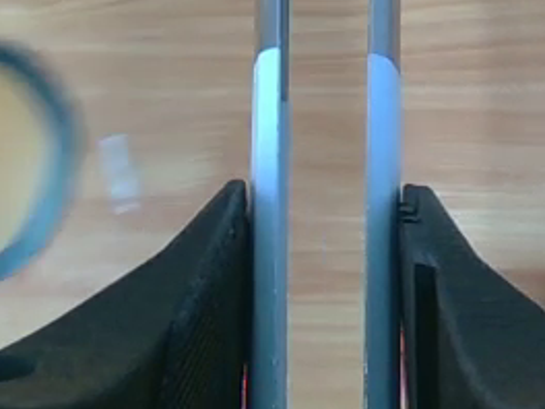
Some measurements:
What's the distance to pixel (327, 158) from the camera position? 30.2 cm
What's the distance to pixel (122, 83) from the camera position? 30.8 cm
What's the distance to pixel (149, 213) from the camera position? 31.1 cm
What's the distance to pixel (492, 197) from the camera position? 29.6 cm
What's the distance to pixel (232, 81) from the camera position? 30.3 cm
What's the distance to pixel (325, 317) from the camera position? 30.7 cm
